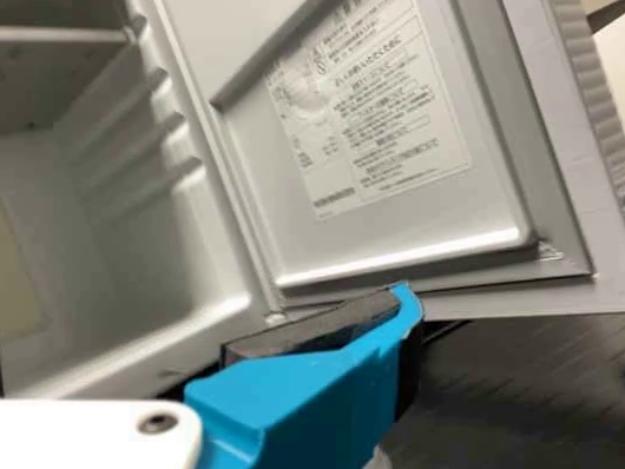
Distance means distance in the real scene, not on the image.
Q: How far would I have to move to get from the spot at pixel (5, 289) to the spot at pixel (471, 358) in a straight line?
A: 521 mm
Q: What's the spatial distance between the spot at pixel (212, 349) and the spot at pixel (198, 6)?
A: 271 mm
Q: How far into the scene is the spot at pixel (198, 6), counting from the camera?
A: 399 mm
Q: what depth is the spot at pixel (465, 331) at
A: 390 mm
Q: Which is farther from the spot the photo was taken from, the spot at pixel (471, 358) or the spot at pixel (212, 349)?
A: the spot at pixel (212, 349)
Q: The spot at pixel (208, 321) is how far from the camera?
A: 458 mm
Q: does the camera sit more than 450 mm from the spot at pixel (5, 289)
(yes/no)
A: yes
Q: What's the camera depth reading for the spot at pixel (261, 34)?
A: 349 mm
